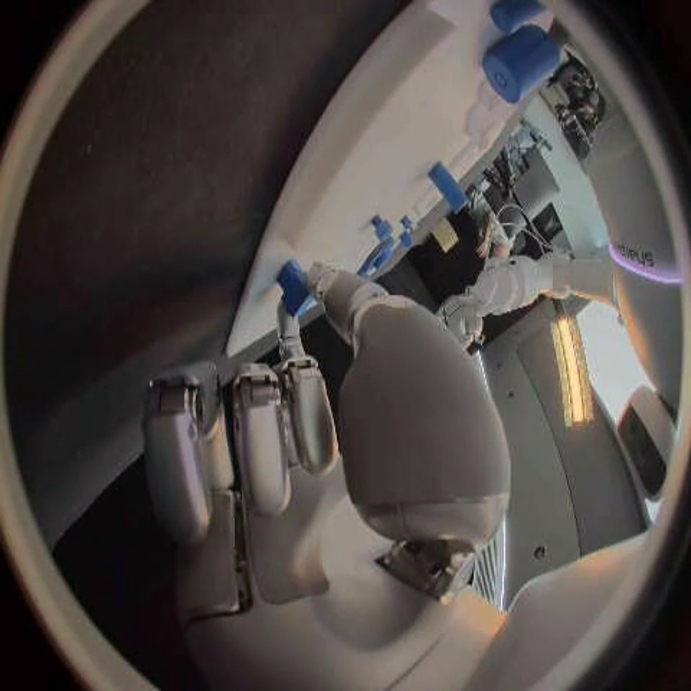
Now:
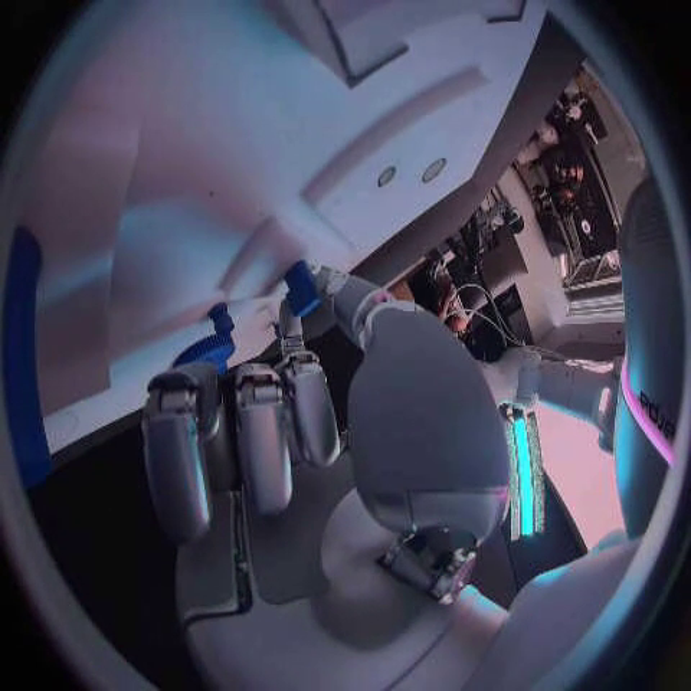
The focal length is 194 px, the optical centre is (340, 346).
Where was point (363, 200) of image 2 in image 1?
[461, 166]
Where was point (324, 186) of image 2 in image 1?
[455, 164]
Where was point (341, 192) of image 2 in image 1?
[458, 165]
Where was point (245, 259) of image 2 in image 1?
[427, 191]
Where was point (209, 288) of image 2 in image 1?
[411, 203]
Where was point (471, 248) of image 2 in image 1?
[504, 175]
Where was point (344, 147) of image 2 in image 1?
[461, 150]
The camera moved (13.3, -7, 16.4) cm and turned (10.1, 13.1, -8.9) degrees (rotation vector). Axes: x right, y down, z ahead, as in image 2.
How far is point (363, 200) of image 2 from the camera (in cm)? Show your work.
In image 1: (461, 166)
Lens distortion: too large to triangulate
Depth ≈ 10.5 cm
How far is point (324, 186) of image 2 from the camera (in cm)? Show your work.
In image 1: (455, 164)
Lens distortion: too large to triangulate
Depth ≈ 8.0 cm
